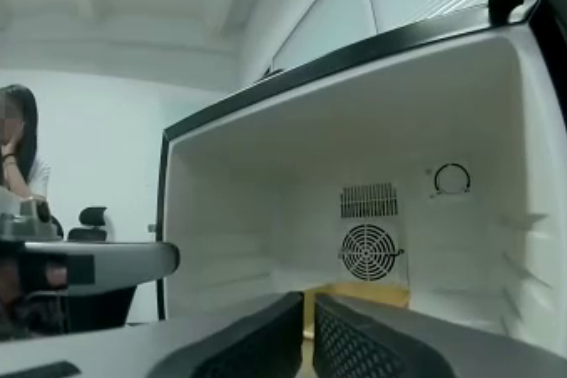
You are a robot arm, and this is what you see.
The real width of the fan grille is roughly 84 millimetres.
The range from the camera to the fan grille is 346 millimetres.
